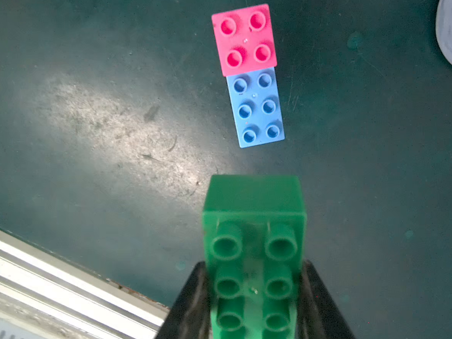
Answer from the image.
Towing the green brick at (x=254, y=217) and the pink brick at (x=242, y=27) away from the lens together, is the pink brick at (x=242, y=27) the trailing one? No.
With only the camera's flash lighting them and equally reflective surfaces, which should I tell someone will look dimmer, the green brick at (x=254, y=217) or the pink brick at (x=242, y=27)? The pink brick.
